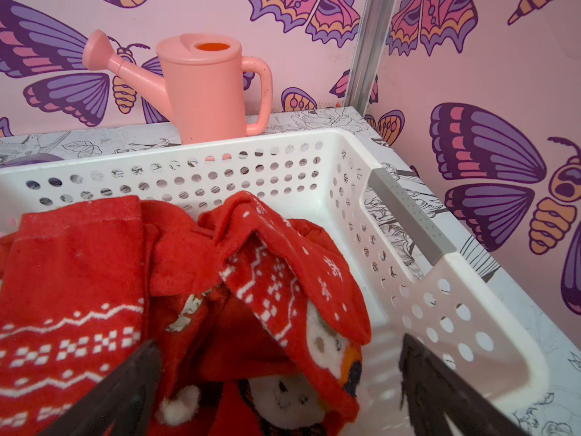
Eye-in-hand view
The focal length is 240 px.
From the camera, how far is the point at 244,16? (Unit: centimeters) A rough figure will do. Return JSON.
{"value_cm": 36}
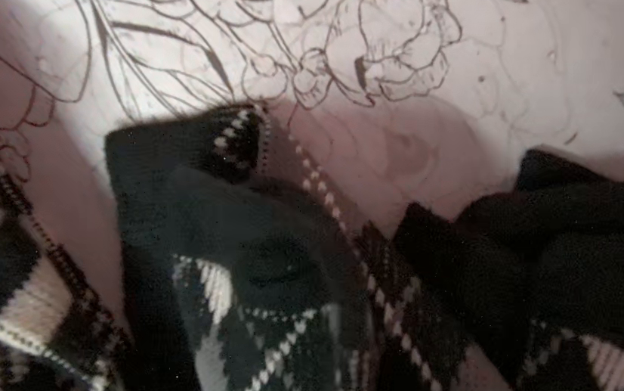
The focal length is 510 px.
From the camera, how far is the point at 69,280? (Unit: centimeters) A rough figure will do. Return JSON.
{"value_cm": 13}
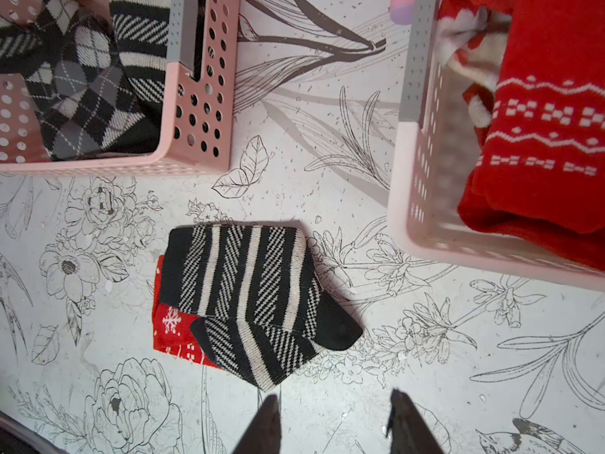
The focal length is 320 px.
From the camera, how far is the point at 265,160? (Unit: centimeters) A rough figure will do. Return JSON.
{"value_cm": 29}
